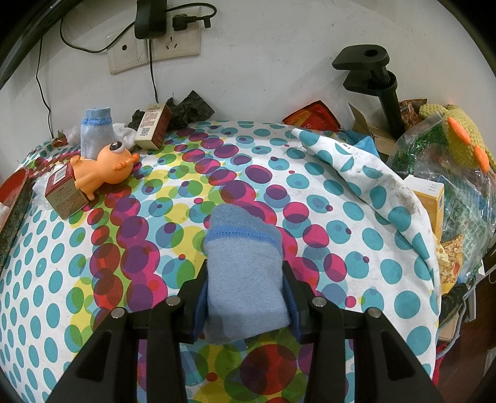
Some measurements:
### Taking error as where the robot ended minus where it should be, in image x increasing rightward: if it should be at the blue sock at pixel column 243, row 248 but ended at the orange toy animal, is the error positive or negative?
Negative

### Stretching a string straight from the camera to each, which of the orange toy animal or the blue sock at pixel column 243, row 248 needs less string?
The blue sock

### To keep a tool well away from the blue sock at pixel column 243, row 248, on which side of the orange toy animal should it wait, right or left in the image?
Left

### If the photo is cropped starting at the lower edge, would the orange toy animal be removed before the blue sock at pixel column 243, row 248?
No

